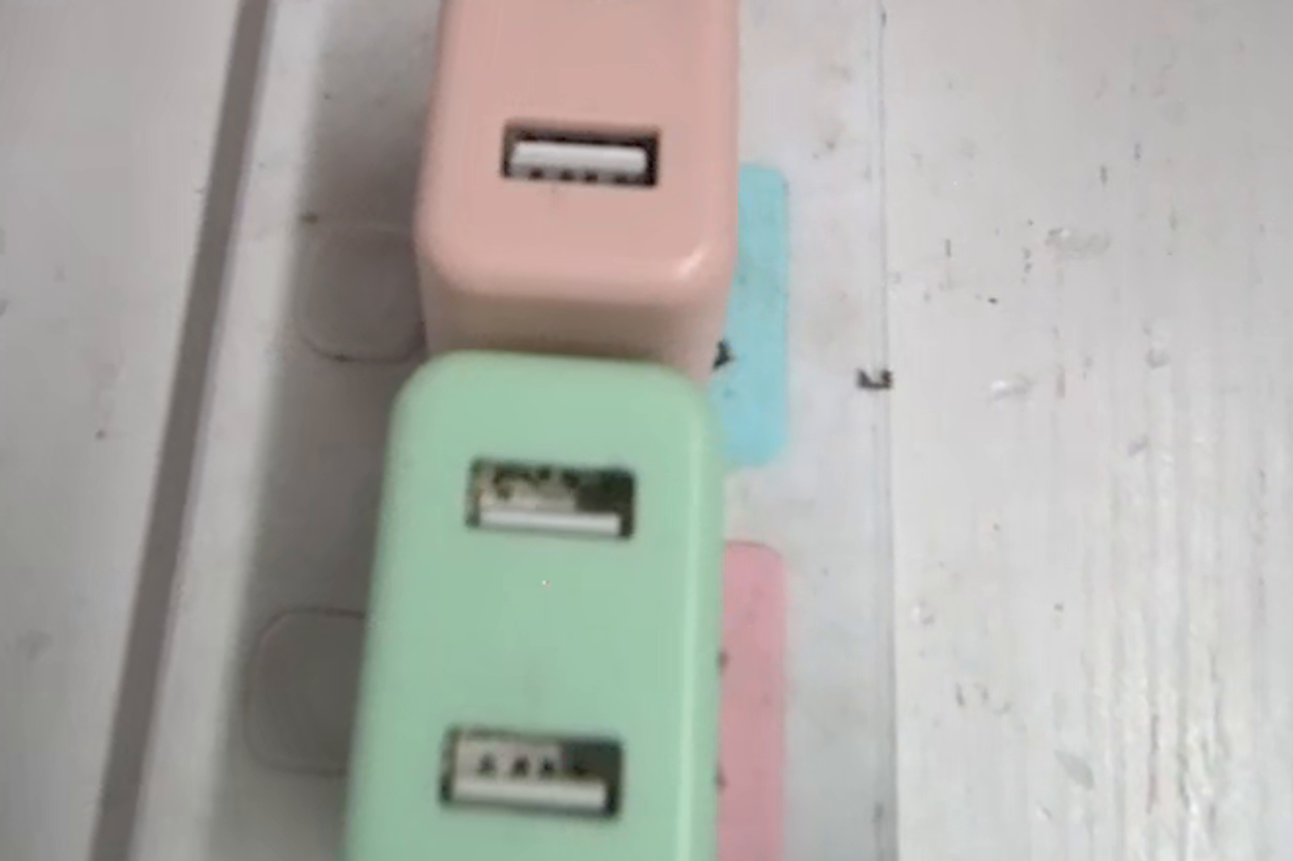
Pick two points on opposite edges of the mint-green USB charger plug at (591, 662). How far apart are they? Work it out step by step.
Physical size ≈ 2.5 cm
Endpoints: (364, 650), (716, 669)
Apparent size = √((716 − 364)² + (669 − 650)²) = 353 px
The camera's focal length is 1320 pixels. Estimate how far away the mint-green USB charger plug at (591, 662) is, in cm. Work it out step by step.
Depth = focal length × physical size ÷ apparent size = 1320 × 2.5 ÷ 353 = 9.3 cm
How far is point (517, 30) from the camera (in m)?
0.110
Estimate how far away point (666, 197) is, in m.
0.104
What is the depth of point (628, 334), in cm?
10.5
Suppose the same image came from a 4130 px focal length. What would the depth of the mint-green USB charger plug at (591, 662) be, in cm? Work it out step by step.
Depth = focal length × physical size ÷ apparent size = 4130 × 2.5 ÷ 353 = 29.2 cm
